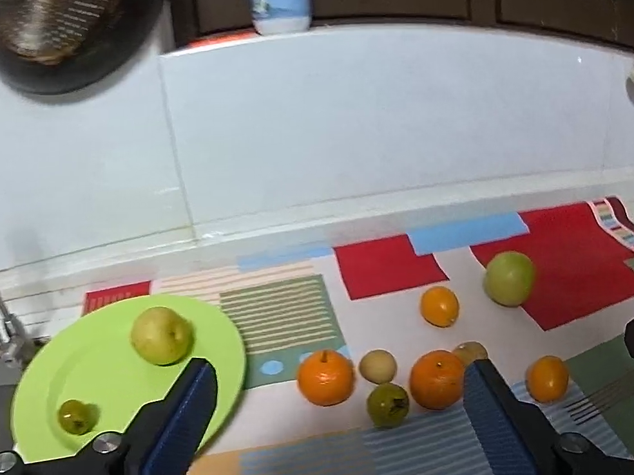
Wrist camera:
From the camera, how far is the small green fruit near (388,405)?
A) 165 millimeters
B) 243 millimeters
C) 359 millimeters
B
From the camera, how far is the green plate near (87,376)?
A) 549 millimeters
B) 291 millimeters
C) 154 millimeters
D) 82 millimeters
B
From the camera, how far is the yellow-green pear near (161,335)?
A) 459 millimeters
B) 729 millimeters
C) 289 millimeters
C
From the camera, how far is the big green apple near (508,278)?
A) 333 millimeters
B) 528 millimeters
A
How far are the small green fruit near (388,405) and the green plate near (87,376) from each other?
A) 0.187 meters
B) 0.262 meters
B
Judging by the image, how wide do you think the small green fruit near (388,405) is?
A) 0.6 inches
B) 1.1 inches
B
